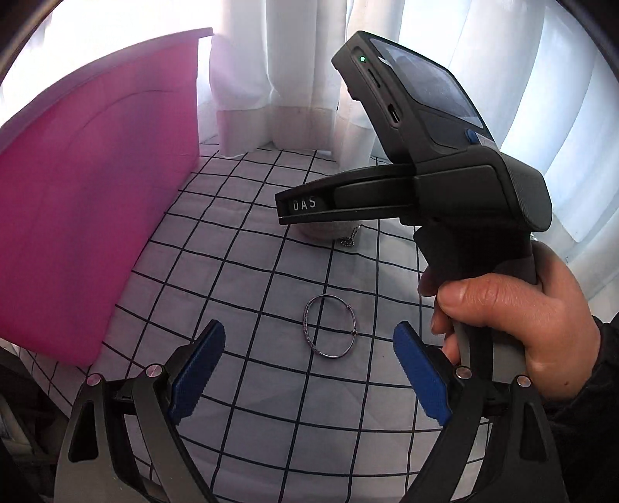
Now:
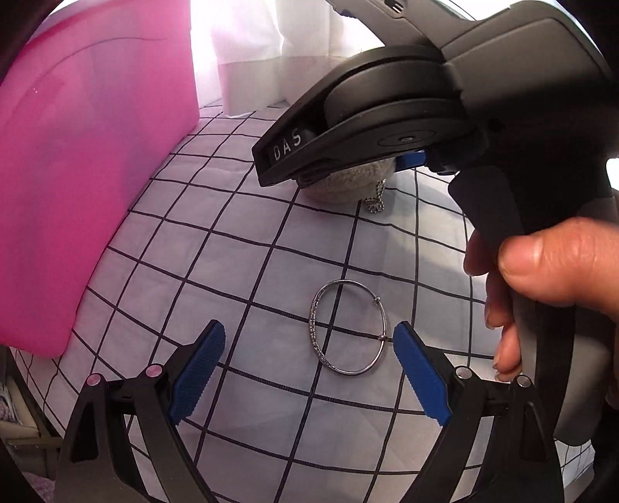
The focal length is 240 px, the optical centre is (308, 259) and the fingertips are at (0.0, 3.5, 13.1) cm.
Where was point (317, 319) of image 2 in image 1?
[308, 322]
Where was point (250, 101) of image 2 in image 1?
[244, 144]
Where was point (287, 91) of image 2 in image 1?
[275, 135]
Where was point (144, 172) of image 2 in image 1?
[159, 208]
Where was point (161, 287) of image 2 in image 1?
[189, 304]
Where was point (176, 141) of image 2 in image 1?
[182, 178]
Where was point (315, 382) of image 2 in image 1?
[310, 364]
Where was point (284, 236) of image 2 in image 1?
[281, 264]
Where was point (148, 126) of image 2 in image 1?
[164, 168]
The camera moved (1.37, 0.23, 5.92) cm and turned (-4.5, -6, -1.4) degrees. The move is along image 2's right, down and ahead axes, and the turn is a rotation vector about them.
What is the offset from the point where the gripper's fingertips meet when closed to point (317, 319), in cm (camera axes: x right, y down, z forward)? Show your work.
Same point in image 1: (308, 322)
Lens distortion: small
Corrected for the turn = (308, 322) rotated by (4.5, 6, 1.4) degrees = (332, 303)
Disparity in y = 303 - 319 = -16 px
Pixels from centre = 303 - 259 = 44 px
Depth = (focal length * move down - pixels from centre * move ahead) / disparity = (240 * 0.23 - 44 * 5.92) / (-16) = (55.2 - 260.48) / (-16) = -205.28 / (-16) = 12.8 cm
Right of the camera = (x - centre x) * depth / focal length = (317 - 308) * 12.8 / 240 = 0.5 cm
Down from the camera = (y - centre y) * depth / focal length = (319 - 259) * 12.8 / 240 = 3.2 cm
Offset = (right, down, depth) - fingertips = (0.5, 3.2, 12.8) - (0.0, 3.5, 13.1) = (0.5, -0.3, -0.3) cm
Would closing now pinch that exact spot? yes
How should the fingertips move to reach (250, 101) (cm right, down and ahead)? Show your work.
Same point in image 1: (244, 144)
Lens distortion: too large to triangulate
Estimated depth ≈ 23.3 cm
Right of the camera ≈ -6.9 cm
Down from the camera ≈ -18.8 cm
Offset = (right, down, depth) - fingertips = (-6.9, -18.8, 23.3) - (0.0, 3.5, 13.1) = (-6.9, -22.3, 10.2) cm
Would closing now pinch that exact spot? no
